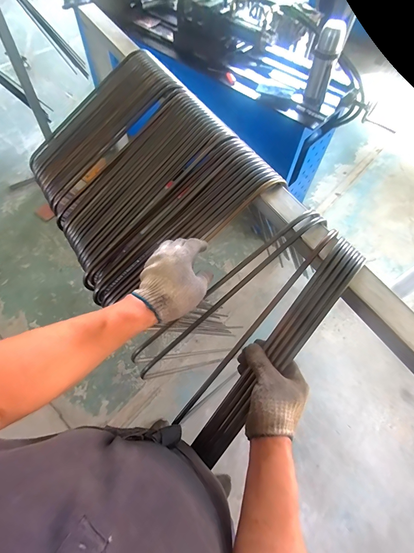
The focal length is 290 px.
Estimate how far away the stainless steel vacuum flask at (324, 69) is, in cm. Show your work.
Edge pixels: (337, 19), (309, 108)
Actual span: about 37.7 cm
Apparent span = sqrt((337 - 309)^2 + (108 - 19)^2) = 93 px
Distance = focal length * actual span / apparent span = 290 * 37.7 / 93 = 117.6 cm
